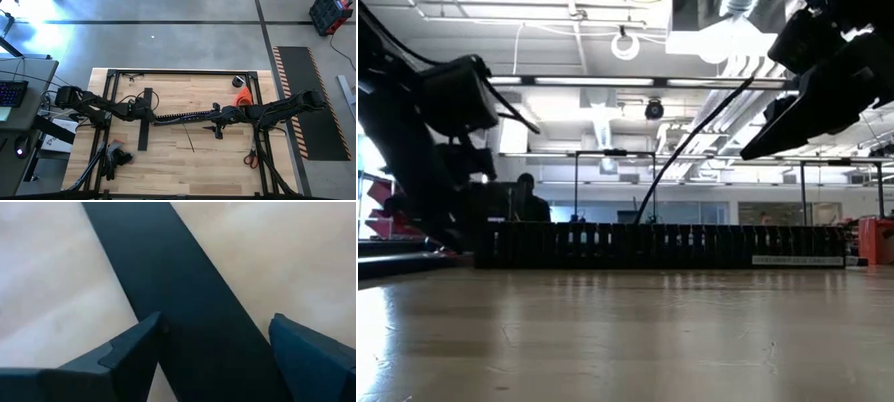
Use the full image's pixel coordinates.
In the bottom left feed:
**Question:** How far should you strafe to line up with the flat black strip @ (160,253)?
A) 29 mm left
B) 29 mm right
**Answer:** A

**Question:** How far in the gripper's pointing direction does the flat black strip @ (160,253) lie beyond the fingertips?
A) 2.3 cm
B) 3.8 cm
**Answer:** A

